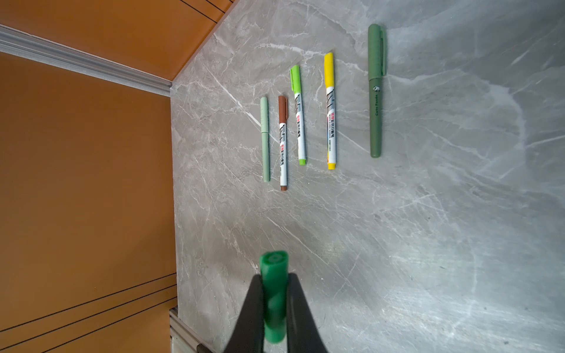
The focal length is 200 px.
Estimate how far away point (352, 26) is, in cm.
25.0
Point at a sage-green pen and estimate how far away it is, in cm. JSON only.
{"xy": [263, 99], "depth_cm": 34.9}
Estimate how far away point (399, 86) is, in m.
0.212
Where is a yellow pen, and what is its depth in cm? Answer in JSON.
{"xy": [328, 59], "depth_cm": 26.1}
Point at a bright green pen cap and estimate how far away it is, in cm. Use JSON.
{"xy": [295, 71], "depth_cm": 30.0}
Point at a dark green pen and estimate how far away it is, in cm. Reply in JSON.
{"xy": [377, 39], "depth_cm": 21.9}
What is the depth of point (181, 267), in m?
0.601
